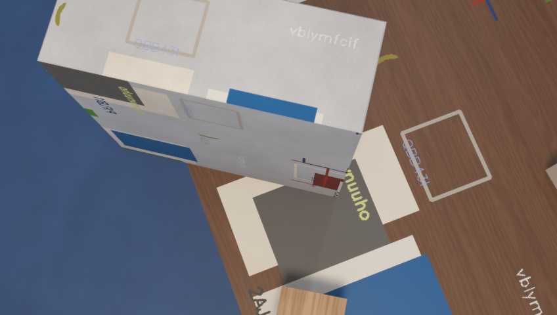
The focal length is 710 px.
From where the picture was taken, the box seen at column 222, row 82 is about 37 cm away.
When point column 289, row 310 and point column 548, row 44 are compared by camera distance, the farther is point column 548, row 44.
A straight line from point column 548, row 44 to point column 409, row 208 would be 18 cm long.
In this image, the depth of point column 409, row 208 is roughly 56 cm.
Of point column 232, row 20 and point column 300, row 304, the one sitting further away is point column 300, row 304.
The real-world distance between point column 289, row 310 and point column 108, row 127 is approximately 18 cm.
In this image, the depth of point column 522, row 160 is roughly 57 cm.
